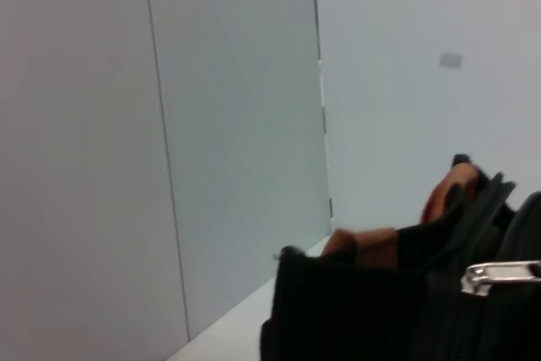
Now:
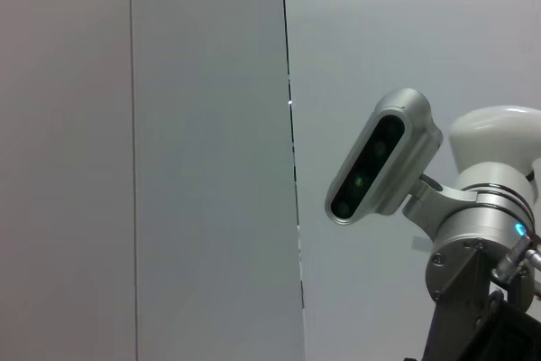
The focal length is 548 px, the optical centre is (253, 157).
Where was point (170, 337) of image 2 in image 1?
[200, 158]
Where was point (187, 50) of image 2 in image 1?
out of view
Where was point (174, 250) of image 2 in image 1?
[196, 74]
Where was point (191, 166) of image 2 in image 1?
out of view
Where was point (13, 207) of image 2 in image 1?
[26, 27]
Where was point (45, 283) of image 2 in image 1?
[72, 107]
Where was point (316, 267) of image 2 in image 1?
[337, 89]
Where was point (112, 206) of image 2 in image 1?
[128, 27]
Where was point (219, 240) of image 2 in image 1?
[240, 63]
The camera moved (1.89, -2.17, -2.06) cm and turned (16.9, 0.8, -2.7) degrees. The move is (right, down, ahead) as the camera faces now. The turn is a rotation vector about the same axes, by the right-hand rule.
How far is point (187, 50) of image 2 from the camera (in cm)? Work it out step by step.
In image 1: out of view, so can't triangulate
Depth ≈ 69.0 cm
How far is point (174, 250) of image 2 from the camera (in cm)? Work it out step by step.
In image 1: (196, 74)
Lens distortion: small
With the camera's turn undone = (196, 74) rotated by (-16.9, -0.8, 2.7) degrees = (188, 234)
Parallax in y = 234 − 250 = -16 px
Pixels from centre = 234 − 157 = 77 px
Depth = (focal length × move down − pixels from centre × move ahead) / parallax = (548 × (-2.17) − 77 × (-2.06)) / (-16) = (-1189.16 − (-158.62)) / (-16) = -1030.54 / (-16) = 64.4 cm
